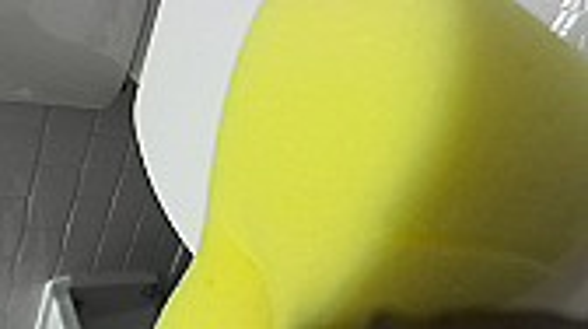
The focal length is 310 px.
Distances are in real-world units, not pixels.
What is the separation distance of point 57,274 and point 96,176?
0.928 ft

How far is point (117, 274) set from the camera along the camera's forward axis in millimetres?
847

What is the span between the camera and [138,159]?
73.0 centimetres

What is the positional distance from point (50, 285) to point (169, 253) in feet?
0.969

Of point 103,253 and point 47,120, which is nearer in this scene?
point 47,120

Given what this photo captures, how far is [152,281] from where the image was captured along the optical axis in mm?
913

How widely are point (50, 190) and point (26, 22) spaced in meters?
0.407

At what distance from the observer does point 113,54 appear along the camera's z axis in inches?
16.55

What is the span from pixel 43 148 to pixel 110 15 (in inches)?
13.83

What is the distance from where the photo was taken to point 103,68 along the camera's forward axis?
0.425 meters

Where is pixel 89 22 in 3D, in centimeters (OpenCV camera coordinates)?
(-25.0, -18.4, 38.6)

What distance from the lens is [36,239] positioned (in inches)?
26.39

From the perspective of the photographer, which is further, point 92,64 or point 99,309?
point 99,309

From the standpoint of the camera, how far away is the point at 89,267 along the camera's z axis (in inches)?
31.06

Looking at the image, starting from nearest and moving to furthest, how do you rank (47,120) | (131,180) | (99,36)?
1. (99,36)
2. (47,120)
3. (131,180)

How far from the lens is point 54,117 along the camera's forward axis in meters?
0.577

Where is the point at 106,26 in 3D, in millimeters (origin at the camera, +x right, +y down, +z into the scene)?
(-234, -185, 398)

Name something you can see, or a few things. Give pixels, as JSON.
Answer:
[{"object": "sponge", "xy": [393, 159]}]
